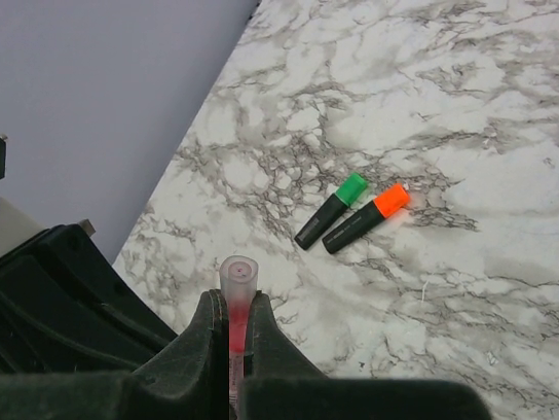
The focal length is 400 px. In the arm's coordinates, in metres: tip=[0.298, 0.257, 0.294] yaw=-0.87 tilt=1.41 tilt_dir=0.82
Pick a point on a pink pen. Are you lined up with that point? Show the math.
Pink pen: pixel (238, 272)
Where the gripper would land if lowered vertically: (444, 395)
Error right in the image ≈ 0.013 m (measured parallel to the ground, though from here the point appears left of the landing spot)
Error up in the image ≈ 0.002 m
Image right, in the arm's axes = (cos(yaw), sin(yaw)) = (cos(-0.87), sin(-0.87)) = (0.645, -0.764)
Image up, in the arm's axes = (-sin(yaw), cos(yaw)) = (0.764, 0.645)
Move = error right × image right + error up × image up = 0.013 × (0.645, -0.764) + 0.002 × (0.764, 0.645) = (0.010, -0.009) m
Target = tip + move = (0.298, 0.257) + (0.010, -0.009) = (0.308, 0.248) m
Length of the move = √(0.010² + (-0.009)²) = 0.013 m
Lined up (within 0.02 m)? 0.013 < 0.02, so yes
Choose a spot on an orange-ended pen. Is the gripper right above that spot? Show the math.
Orange-ended pen: pixel (387, 203)
Where the gripper would land if lowered vertically: (444, 395)
Error right in the image ≈ -0.009 m
Error up in the image ≈ 0.193 m
Image right, in the arm's axes = (cos(yaw), sin(yaw)) = (cos(-0.87), sin(-0.87)) = (0.645, -0.764)
Image up, in the arm's axes = (-sin(yaw), cos(yaw)) = (0.764, 0.645)
Move = error right × image right + error up × image up = -0.009 × (0.645, -0.764) + 0.193 × (0.764, 0.645) = (0.142, 0.131) m
Target = tip + move = (0.298, 0.257) + (0.142, 0.131) = (0.440, 0.388) m
Length of the move = √(0.142² + 0.131²) = 0.193 m
Lined up (within 0.02 m)? 0.193 ≥ 0.02, so no
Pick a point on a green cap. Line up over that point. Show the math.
Green cap: pixel (348, 193)
Where the gripper would land if lowered vertically: (444, 395)
Error right in the image ≈ -0.050 m
Error up in the image ≈ 0.225 m
Image right, in the arm's axes = (cos(yaw), sin(yaw)) = (cos(-0.87), sin(-0.87)) = (0.645, -0.764)
Image up, in the arm's axes = (-sin(yaw), cos(yaw)) = (0.764, 0.645)
Move = error right × image right + error up × image up = -0.050 × (0.645, -0.764) + 0.225 × (0.764, 0.645) = (0.140, 0.183) m
Target = tip + move = (0.298, 0.257) + (0.140, 0.183) = (0.438, 0.440) m
Length of the move = √(0.140² + 0.183²) = 0.230 m
Lined up already (within 0.02 m)? 0.230 ≥ 0.02, so no
